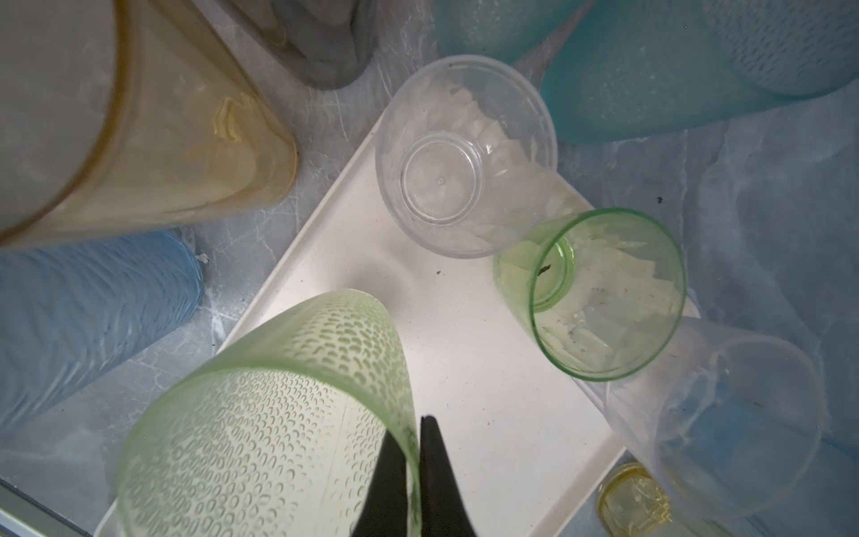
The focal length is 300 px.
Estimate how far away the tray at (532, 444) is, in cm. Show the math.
Physical size ≈ 27.4 cm
Opposite edges: (298, 234), (613, 463)
Size in pixels = √((613 - 298)² + (463 - 234)²) = 389 px
Distance from the camera = focal length · physical size / size in pixels = 300 · 27.4 / 389 = 21.1 cm
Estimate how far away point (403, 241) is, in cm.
20.1
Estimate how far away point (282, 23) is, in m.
0.11
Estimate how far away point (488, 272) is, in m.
0.21
